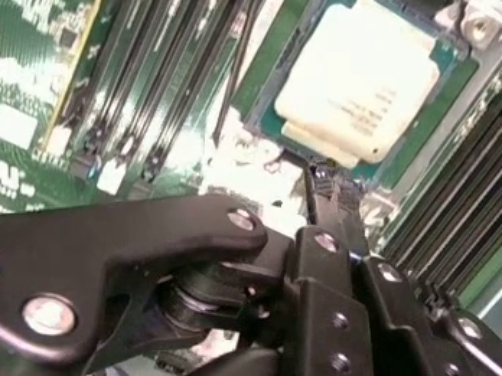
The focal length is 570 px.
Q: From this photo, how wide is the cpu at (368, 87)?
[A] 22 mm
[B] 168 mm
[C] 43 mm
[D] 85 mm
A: [C] 43 mm
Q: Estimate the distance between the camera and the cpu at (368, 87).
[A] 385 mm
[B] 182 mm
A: [B] 182 mm
